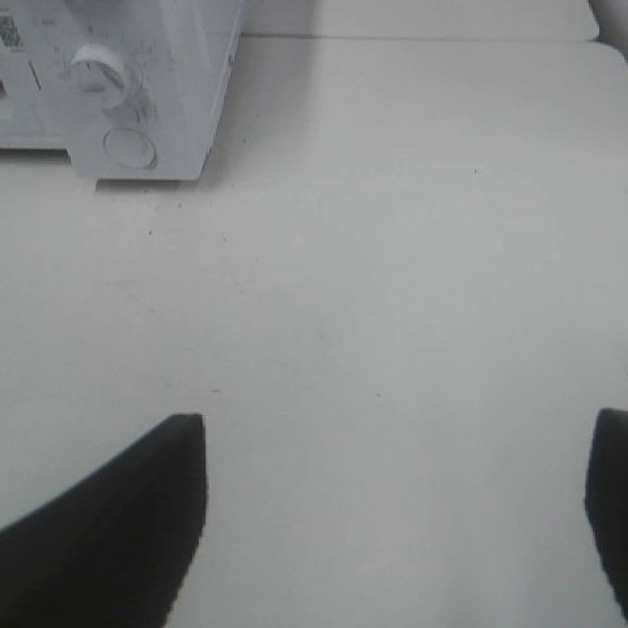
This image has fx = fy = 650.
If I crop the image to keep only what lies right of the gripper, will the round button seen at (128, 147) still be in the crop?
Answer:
No
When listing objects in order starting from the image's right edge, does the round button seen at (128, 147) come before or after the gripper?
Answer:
After
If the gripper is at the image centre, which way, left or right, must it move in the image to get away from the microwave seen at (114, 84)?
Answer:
Right
